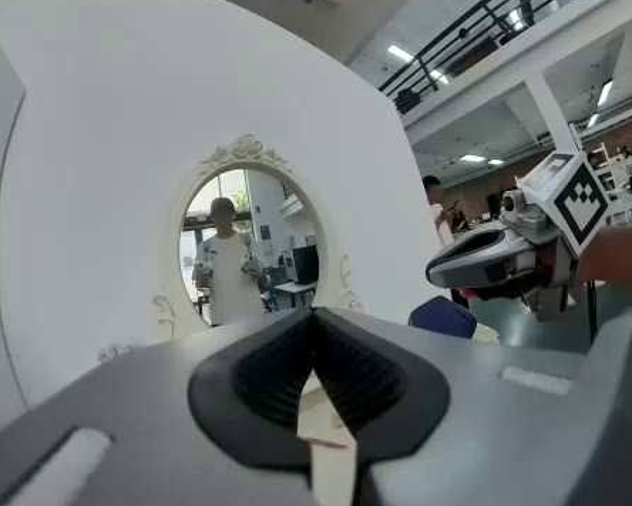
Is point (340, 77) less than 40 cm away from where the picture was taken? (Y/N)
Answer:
N
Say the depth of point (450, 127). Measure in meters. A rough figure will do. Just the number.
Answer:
2.43
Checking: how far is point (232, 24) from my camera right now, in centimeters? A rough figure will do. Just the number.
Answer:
59
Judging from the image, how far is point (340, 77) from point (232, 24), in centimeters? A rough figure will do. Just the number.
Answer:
61
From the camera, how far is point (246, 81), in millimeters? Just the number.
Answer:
624
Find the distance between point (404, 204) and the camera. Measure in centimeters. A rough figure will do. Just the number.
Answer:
103
